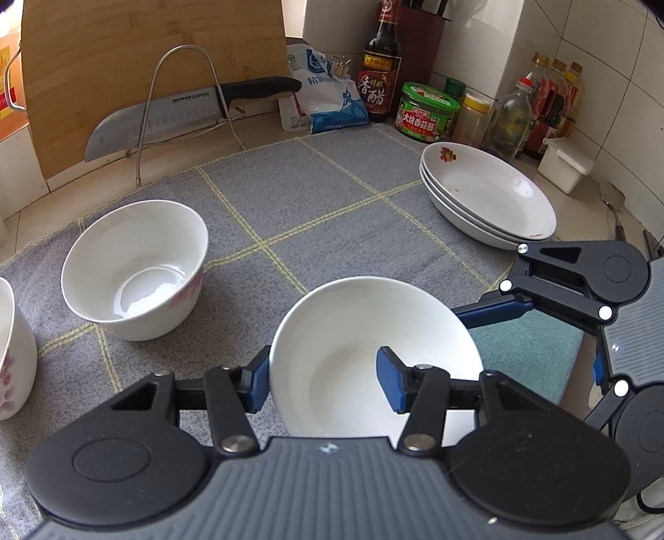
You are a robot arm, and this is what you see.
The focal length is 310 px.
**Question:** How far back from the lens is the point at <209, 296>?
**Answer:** around 22.1 centimeters

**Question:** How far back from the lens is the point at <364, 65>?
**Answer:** around 42.6 centimeters

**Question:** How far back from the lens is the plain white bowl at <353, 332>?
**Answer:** around 18.0 centimeters

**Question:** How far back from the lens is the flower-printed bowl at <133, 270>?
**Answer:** around 21.5 centimeters

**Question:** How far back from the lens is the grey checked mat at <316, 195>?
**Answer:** around 32.0 centimeters

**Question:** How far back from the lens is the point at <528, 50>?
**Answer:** around 37.5 centimeters

